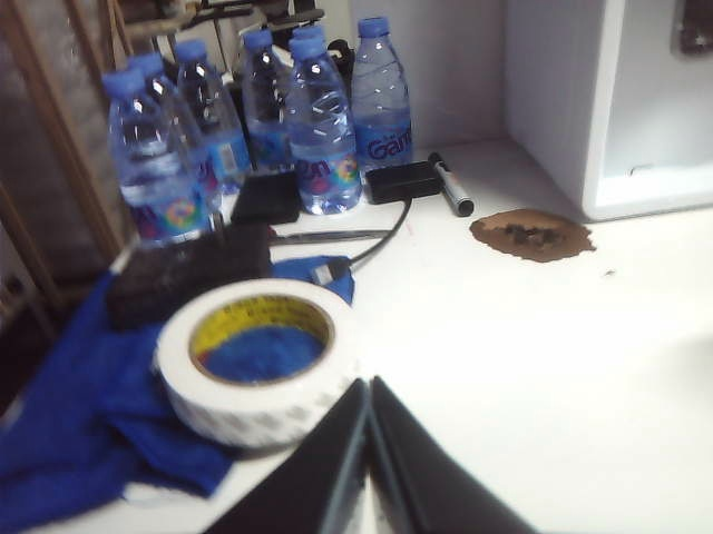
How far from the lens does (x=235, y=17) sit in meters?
2.951

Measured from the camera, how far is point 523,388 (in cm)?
30.2

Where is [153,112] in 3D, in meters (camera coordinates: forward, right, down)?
(0.439, -0.184, -0.134)

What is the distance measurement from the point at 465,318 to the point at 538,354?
0.189 feet

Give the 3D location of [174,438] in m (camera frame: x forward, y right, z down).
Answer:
(0.280, -0.105, 0.094)

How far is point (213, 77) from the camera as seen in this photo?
1.810ft

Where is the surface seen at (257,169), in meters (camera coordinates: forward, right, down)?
(0.621, -0.133, -0.122)

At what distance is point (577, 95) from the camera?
414mm

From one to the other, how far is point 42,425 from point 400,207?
349 millimetres

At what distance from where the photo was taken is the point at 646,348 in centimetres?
31.5

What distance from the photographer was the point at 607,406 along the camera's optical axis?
28.5 cm

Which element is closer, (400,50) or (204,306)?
(204,306)

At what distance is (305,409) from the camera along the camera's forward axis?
260 mm

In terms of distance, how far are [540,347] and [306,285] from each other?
158 millimetres

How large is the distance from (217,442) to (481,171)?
1.311ft

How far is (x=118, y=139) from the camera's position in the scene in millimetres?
435

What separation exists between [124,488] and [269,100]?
428mm

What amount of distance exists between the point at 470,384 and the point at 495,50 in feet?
1.454

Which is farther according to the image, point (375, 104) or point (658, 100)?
point (375, 104)

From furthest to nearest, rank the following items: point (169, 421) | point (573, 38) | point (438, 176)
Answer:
point (438, 176) > point (573, 38) > point (169, 421)

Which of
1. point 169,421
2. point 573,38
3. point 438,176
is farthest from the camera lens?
point 438,176

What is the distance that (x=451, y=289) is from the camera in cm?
39.0

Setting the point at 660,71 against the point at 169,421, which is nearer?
the point at 169,421
